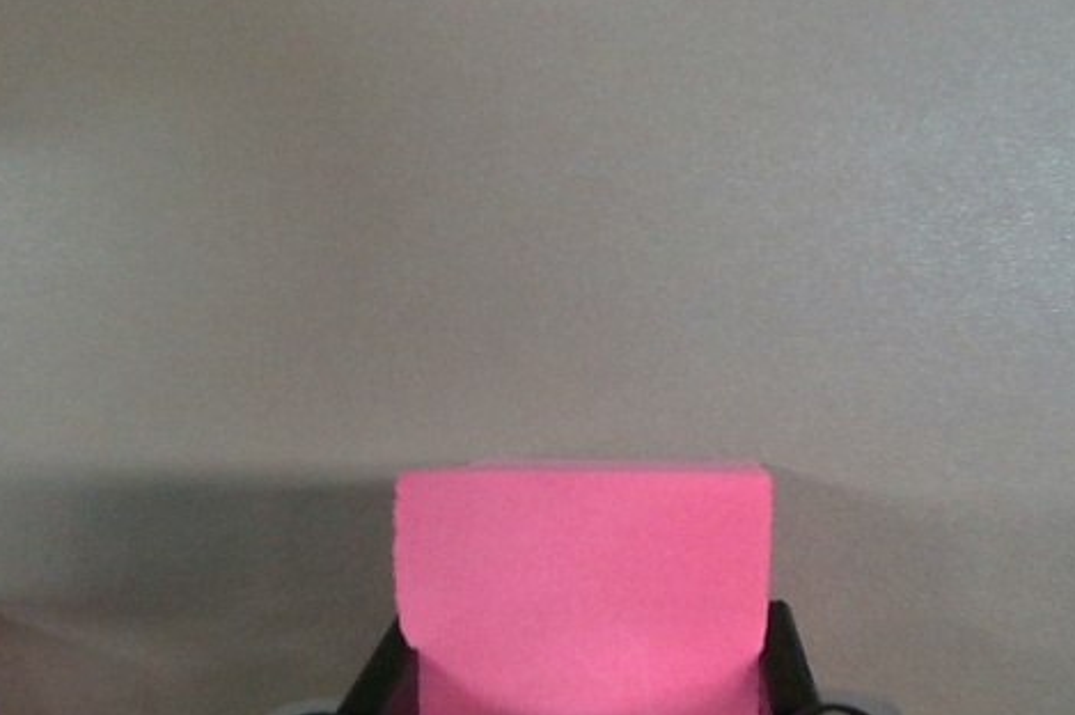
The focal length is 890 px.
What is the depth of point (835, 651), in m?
0.20
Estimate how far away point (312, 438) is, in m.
0.21
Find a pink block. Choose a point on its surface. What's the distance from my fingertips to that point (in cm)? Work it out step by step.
Where the fingertips would meet: at (595, 642), depth ~ 16.4 cm
Pink block: at (585, 601), depth ~ 13.3 cm
Forward = object depth - fingertip depth = 13.3 - 16.4 = -3.1 cm
Right of the fingertips ~ 0.1 cm
Down from the fingertips ~ -1.7 cm
Distance = sqrt(forward**2 + right**2 + down**2) = sqrt((-3.1)**2 + 0.1**2 + (-1.7)**2) = 3.5 cm
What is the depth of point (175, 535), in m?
0.21
